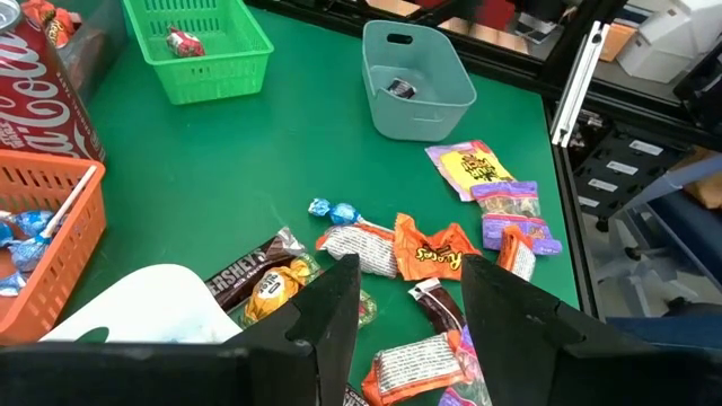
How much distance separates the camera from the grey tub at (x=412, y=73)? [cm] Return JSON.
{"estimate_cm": 47.0}

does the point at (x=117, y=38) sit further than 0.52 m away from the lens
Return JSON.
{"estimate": false}

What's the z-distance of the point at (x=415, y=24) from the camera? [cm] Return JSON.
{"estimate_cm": 46.3}

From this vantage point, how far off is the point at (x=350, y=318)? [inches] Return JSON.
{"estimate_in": 3.4}

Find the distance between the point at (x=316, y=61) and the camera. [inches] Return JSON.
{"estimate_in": 17.9}

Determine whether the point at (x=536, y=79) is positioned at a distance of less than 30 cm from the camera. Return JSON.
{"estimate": false}

